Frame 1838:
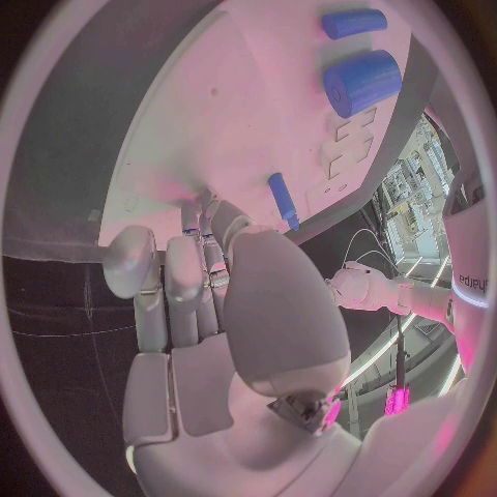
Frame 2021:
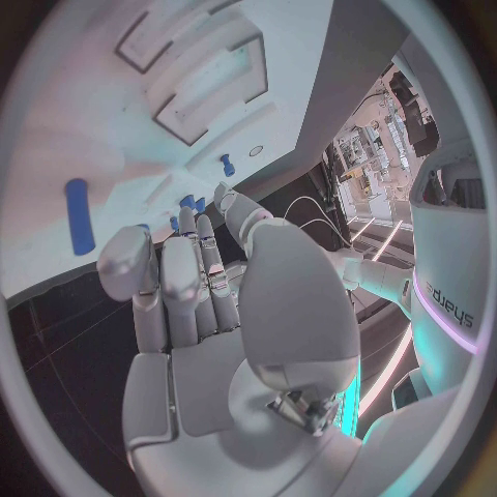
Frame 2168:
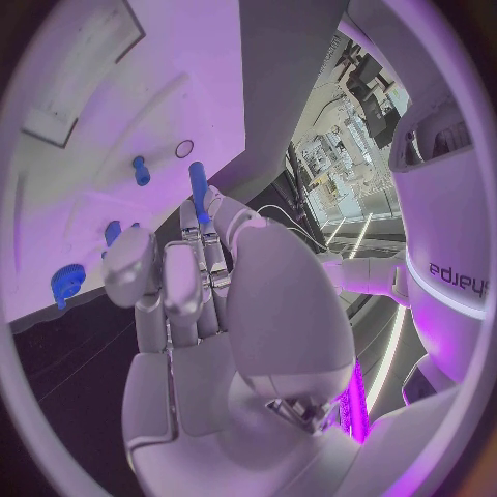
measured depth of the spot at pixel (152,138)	9.4 centimetres
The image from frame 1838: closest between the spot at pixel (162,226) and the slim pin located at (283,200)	The slim pin located at (283,200)
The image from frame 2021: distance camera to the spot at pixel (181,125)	7.1 centimetres
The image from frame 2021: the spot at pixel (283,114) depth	13.6 centimetres
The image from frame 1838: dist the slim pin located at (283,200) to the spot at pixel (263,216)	12.0 centimetres
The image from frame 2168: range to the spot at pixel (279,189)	67.6 centimetres
